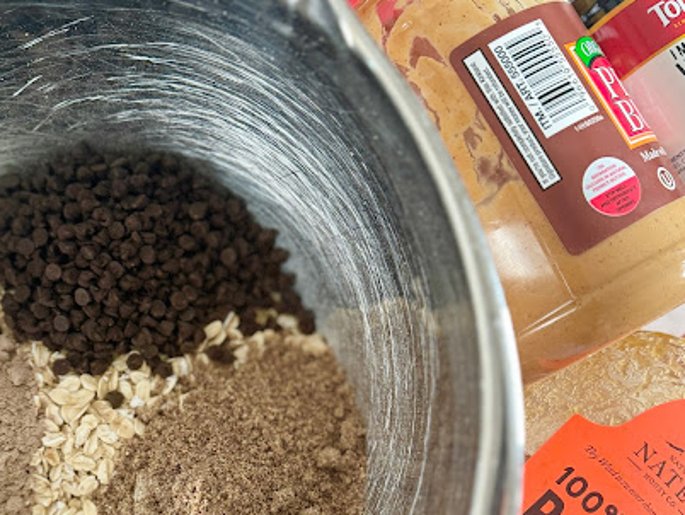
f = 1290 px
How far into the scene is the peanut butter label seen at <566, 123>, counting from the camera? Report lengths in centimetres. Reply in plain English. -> It's about 58.7 centimeters away.
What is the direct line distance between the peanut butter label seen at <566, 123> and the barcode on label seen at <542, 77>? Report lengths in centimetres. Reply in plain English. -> It comes to 2.4 centimeters.
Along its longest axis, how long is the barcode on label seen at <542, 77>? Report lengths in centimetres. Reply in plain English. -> Approximately 5.0 centimeters.
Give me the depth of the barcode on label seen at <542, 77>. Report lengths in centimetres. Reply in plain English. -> 58.9 centimeters or so.
